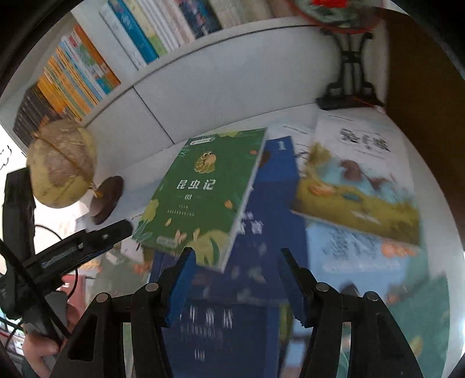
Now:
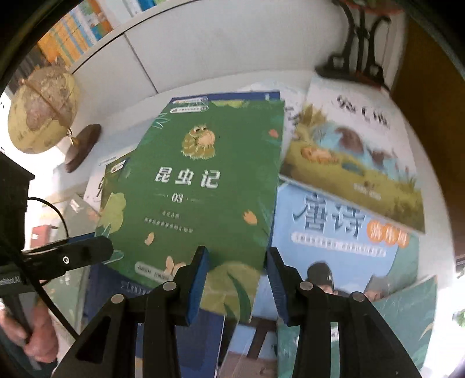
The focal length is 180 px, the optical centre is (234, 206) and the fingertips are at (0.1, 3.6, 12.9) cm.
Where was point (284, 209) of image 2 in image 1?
[311, 242]
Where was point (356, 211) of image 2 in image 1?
[359, 235]
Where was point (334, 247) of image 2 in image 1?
[355, 268]
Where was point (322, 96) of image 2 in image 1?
[327, 133]
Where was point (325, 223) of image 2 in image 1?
[339, 250]
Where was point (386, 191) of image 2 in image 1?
[383, 214]
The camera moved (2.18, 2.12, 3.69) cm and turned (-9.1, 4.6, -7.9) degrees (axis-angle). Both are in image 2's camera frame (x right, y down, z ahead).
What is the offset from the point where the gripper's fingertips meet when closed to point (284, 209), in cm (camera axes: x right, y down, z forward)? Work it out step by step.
Match in image 1: (311, 242)
Lens distortion: too large to triangulate
Estimated depth ≈ 14.5 cm
Right of the camera ≈ 4.2 cm
Down from the camera ≈ 0.3 cm
Offset = (right, down, depth) - fingertips = (4.2, 0.3, 14.5) - (0.1, 3.6, 12.9) = (4.1, -3.3, 1.6) cm
Would closing now pinch that exact spot? no
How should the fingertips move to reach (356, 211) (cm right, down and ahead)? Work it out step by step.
Match in image 1: (359, 235)
Lens distortion: too large to triangulate
Estimated depth ≈ 13.2 cm
Right of the camera ≈ 10.7 cm
Down from the camera ≈ 0.5 cm
Offset = (right, down, depth) - fingertips = (10.7, 0.5, 13.2) - (0.1, 3.6, 12.9) = (10.6, -3.1, 0.3) cm
Would closing now pinch that exact spot? no
